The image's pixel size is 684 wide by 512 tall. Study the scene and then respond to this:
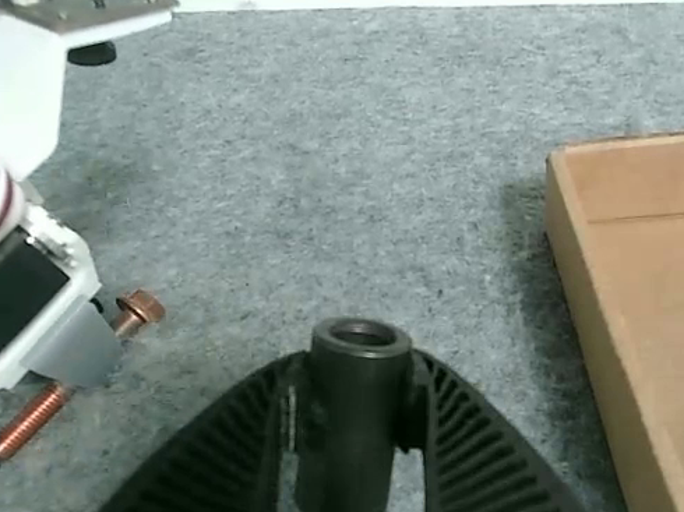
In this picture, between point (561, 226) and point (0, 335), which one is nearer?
point (0, 335)

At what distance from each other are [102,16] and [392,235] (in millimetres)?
138

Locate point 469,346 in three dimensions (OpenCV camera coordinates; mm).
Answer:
(46, 33, 223)

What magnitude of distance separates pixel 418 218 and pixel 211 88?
172 mm

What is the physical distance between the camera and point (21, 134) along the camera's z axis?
17.5 centimetres

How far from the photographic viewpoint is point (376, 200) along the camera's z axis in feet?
0.941

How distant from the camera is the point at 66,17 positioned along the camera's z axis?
0.174 metres

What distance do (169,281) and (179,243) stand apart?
2.3 cm

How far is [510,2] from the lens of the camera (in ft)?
1.327

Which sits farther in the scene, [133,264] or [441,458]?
[133,264]

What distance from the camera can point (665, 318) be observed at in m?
0.217

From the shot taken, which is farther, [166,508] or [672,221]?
[672,221]

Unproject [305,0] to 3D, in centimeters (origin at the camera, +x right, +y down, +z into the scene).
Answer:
(-2.5, -17.6, 43.6)

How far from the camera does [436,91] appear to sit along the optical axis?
0.345 meters

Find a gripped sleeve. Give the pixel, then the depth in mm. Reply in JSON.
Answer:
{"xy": [349, 438], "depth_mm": 121}

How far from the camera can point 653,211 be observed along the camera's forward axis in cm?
24.9

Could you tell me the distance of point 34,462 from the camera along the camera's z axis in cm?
21.6

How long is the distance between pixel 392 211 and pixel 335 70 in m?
0.134
